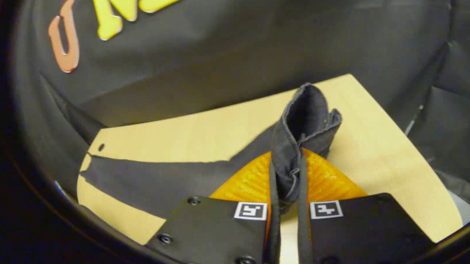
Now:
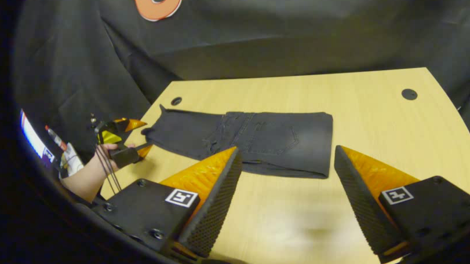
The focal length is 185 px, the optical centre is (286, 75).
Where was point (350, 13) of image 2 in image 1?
[208, 30]
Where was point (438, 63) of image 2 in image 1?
[369, 63]
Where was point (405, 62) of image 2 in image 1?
[321, 73]
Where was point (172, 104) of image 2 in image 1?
[99, 150]
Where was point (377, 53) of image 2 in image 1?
[269, 71]
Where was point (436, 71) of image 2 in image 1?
[367, 74]
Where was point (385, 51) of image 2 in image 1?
[280, 66]
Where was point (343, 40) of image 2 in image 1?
[216, 64]
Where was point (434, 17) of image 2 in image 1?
[339, 3]
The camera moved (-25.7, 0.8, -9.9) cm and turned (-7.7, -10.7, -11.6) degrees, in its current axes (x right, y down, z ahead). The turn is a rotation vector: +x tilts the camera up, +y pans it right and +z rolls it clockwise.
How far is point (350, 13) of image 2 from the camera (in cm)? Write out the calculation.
In image 1: (208, 30)
Lens distortion: too large to triangulate
Depth ≈ 48.8 cm
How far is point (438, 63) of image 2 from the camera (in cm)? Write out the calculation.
In image 1: (369, 63)
Lens distortion: too large to triangulate
Depth ≈ 55.6 cm
